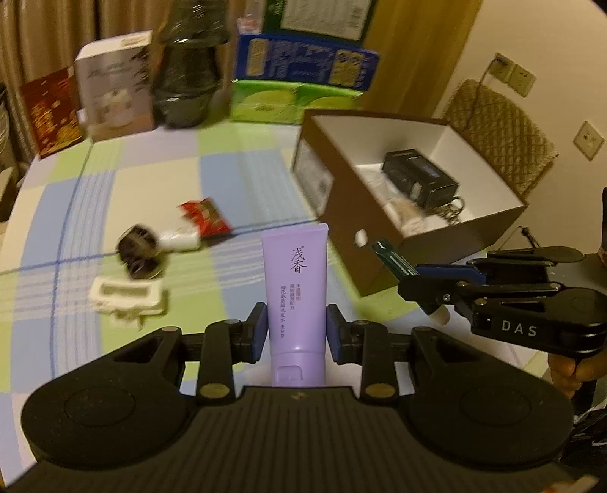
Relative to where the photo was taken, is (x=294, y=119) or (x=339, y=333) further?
(x=294, y=119)

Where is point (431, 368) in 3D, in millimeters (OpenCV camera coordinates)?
(37, 35, 66)

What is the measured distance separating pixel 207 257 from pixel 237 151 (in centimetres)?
22.2

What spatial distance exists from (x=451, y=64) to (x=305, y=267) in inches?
41.98

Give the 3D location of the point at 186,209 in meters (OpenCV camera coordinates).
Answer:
(-0.141, -0.041, 0.339)

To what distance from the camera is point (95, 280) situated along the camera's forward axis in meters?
0.252

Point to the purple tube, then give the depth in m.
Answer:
(295,288), 0.147 m

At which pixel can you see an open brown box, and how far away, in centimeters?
(349, 218), 32.7 centimeters

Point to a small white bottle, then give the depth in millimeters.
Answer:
(180, 241), 318 millimeters

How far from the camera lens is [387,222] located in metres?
0.264

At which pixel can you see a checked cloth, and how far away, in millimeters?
(227, 178), 423 millimeters

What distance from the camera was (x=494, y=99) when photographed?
65.8cm

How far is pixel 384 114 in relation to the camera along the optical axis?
0.429 meters

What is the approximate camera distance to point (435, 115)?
937mm

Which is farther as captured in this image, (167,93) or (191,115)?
(191,115)

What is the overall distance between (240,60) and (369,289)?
0.436 meters

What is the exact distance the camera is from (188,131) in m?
0.484

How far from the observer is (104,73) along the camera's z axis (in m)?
0.328

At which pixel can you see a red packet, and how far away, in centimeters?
[205, 218], 33.2 centimeters

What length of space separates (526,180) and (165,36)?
3.113ft

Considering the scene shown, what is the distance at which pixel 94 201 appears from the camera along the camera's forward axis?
0.342 m

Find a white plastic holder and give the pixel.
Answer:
(126, 298)

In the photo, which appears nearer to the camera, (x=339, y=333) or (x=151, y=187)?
(x=339, y=333)
